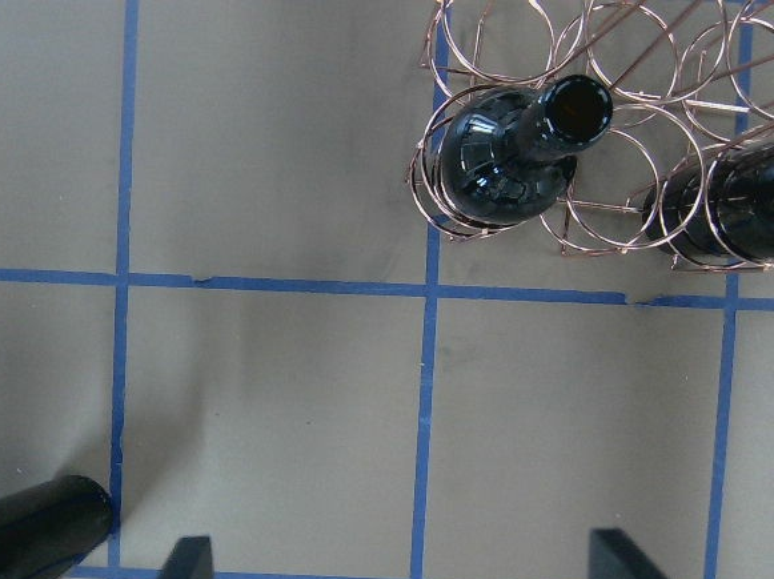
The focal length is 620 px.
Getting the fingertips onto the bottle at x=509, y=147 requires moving 6.2 cm to the right, 12.3 cm up and 14.5 cm forward.
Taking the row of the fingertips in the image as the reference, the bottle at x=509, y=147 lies above it.
